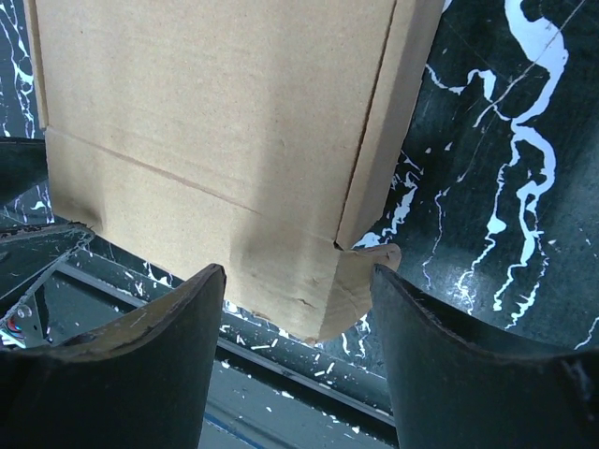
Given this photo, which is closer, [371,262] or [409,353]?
[409,353]

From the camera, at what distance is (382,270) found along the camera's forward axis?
0.448ft

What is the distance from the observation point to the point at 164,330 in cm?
8.5

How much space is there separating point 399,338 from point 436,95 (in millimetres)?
101

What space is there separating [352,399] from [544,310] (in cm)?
13.5

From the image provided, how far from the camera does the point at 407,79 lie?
0.122 m

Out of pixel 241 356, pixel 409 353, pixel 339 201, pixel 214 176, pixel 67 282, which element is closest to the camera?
pixel 409 353

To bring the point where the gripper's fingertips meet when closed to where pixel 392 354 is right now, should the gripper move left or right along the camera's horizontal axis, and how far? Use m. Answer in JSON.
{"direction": "right", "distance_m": 0.031}

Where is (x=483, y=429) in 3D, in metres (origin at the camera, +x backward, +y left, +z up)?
(-0.065, -0.032, -0.036)

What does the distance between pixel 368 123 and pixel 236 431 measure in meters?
0.260

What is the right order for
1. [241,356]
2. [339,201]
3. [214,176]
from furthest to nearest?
1. [241,356]
2. [214,176]
3. [339,201]

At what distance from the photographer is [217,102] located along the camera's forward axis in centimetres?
14.0

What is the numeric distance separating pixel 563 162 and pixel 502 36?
53 millimetres

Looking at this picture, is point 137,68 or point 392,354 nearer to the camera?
point 392,354

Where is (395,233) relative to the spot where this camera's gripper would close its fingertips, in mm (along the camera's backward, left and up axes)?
(-28, -46, 17)

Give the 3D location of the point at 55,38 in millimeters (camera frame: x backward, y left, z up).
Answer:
(-171, 117, 90)

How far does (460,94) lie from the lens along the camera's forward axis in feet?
0.484

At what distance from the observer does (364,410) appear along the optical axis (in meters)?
0.235

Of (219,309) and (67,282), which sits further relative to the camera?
(67,282)

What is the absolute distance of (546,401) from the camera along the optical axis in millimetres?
50

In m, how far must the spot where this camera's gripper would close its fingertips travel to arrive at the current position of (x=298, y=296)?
0.008

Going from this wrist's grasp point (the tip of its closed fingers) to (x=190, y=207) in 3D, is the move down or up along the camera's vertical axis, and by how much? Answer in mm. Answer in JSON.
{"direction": "up", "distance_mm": 29}

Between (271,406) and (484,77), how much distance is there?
233mm

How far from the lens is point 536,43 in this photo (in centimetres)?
13.2

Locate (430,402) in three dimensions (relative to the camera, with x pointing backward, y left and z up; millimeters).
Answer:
(-85, -30, -41)

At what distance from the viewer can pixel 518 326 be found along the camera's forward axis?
0.539 feet
